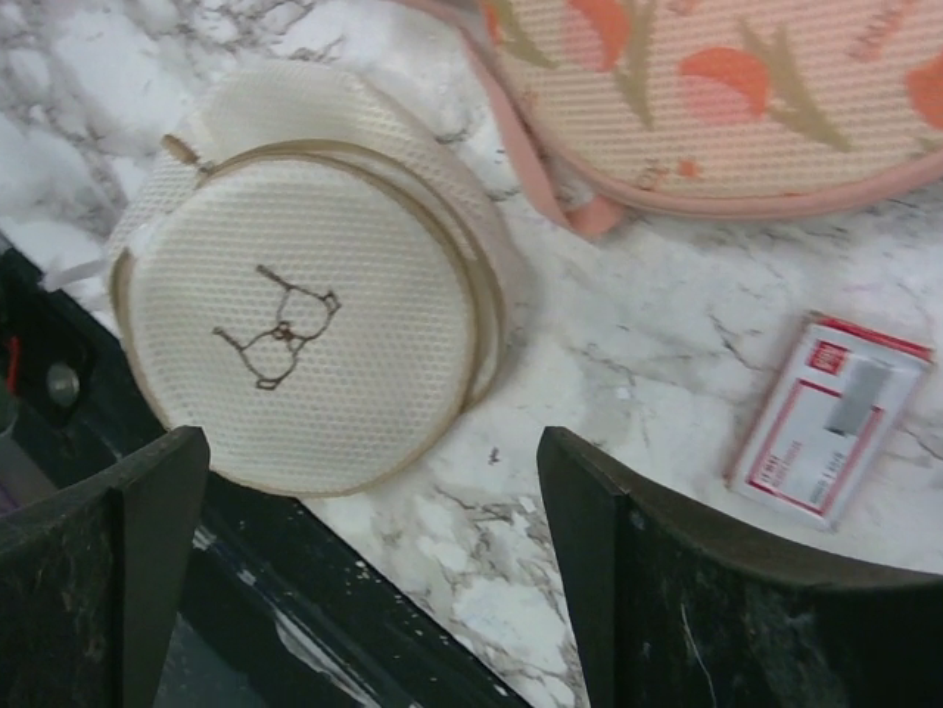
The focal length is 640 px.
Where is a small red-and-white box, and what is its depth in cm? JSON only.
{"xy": [855, 369], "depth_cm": 21.4}
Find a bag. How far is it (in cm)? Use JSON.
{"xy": [730, 109], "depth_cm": 19.3}
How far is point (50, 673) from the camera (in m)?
0.08
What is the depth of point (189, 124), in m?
0.27
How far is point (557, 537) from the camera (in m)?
0.13
